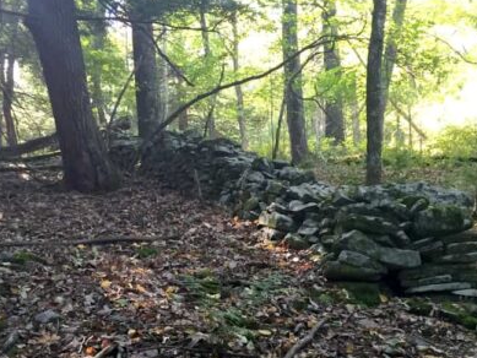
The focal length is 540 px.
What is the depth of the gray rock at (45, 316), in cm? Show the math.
Edges: (33, 319), (59, 313)
True size ≈ 20.7 cm
Size in pixels = sqrt((59 - 33)^2 + (319 - 313)^2) = 27 px
Distance = focal length * true size / size in pixels = 540 * 20.7 / 27 = 414.0 cm
